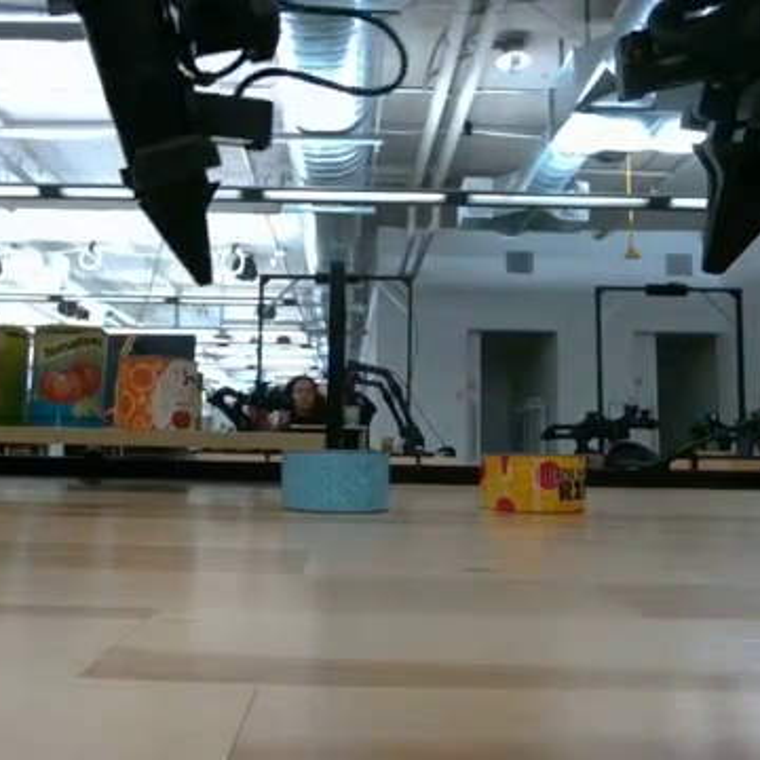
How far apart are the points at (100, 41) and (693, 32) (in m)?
0.361
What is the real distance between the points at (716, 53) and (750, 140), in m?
0.046
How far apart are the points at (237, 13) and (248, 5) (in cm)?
0.9
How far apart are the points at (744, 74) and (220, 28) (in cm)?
33.0
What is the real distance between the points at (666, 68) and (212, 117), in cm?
29.0
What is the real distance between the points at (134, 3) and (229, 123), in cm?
9.5
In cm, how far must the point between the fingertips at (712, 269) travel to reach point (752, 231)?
3.0
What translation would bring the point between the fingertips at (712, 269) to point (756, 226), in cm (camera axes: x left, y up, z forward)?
-1.0, 1.9, -2.5
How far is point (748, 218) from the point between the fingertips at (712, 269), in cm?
3.6
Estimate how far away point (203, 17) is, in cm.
47.3
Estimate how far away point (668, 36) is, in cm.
33.6
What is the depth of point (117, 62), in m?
0.463
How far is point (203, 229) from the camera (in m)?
0.503
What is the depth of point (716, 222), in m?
0.381
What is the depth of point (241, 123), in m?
0.492
